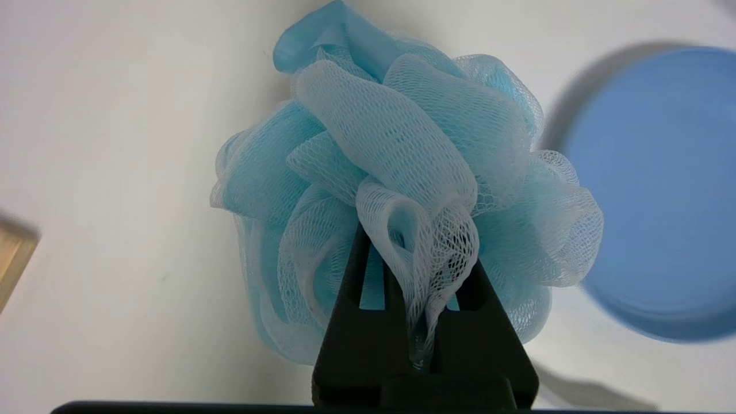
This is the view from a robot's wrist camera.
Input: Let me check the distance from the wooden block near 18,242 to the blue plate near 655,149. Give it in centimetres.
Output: 45.4 cm
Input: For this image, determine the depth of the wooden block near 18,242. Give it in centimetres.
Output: 24.4 cm
